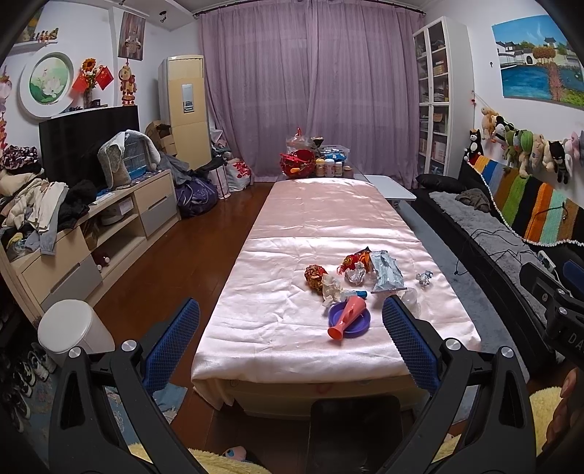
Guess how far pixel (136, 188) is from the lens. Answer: Roughly 127 cm
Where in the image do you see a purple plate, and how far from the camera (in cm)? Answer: (360, 320), 38 cm
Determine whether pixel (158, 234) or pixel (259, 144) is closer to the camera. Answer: Pixel (158, 234)
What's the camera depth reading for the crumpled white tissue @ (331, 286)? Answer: Roughly 43 cm
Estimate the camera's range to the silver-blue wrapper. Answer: Roughly 42 cm
